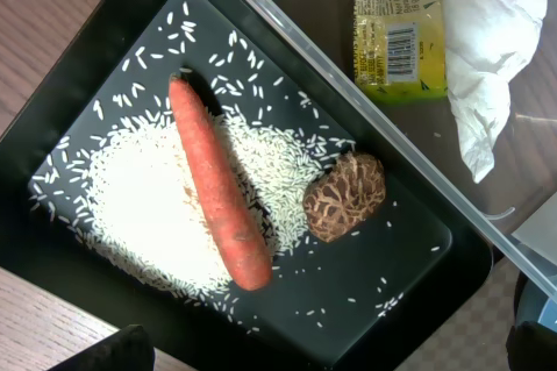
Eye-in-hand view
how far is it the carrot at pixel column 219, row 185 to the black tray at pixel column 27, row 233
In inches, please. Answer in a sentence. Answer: The Euclidean distance from the carrot at pixel column 219, row 185 to the black tray at pixel column 27, row 233 measures 4.8 inches.
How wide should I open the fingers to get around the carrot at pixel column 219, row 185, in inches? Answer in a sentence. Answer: For the carrot at pixel column 219, row 185, the width is 1.0 inches.
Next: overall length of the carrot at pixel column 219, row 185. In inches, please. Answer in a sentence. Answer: The longest visible dimension of the carrot at pixel column 219, row 185 is 5.3 inches.
